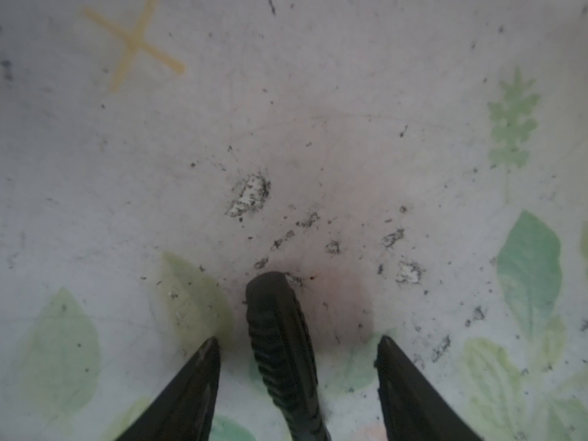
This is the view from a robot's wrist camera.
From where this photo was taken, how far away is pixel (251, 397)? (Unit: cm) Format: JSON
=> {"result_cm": 10.5}
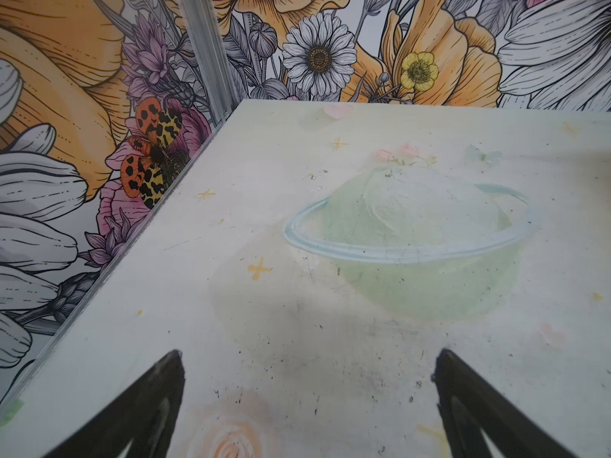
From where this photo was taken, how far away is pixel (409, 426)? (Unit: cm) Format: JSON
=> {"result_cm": 17.3}
